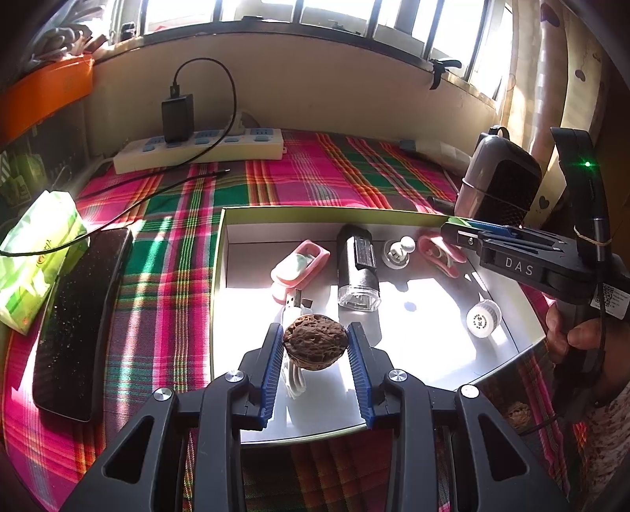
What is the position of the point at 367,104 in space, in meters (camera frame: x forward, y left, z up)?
(0.396, -0.105, 0.323)

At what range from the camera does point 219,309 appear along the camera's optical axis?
4.94 inches

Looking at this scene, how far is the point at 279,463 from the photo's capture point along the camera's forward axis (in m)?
0.093

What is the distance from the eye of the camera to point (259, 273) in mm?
169

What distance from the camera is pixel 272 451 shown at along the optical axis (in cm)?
9.7

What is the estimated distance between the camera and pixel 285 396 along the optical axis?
118 mm

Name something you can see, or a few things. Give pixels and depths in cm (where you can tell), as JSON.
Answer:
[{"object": "USB cable", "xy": [293, 303]}, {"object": "brown walnut", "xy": [315, 347], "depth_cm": 10.5}, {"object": "pink case", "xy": [301, 266], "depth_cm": 15.2}, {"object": "power strip", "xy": [201, 149], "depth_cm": 26.5}, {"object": "white tray", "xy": [417, 315], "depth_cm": 16.8}, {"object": "white knob", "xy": [401, 247], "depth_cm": 18.3}]

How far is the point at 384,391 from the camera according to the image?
0.243 ft

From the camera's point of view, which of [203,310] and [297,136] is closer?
[203,310]

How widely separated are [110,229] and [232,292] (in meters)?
0.135

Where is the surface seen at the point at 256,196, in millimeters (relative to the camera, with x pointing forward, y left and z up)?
(236, 59, 73)

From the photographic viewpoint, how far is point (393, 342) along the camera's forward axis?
0.150 meters

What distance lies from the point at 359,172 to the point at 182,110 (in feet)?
0.862

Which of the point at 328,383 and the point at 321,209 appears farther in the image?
the point at 321,209

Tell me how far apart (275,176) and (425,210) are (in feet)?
0.615

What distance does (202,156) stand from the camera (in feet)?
0.894

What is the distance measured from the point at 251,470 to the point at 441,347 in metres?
0.146

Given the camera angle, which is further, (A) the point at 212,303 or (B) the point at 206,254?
(B) the point at 206,254
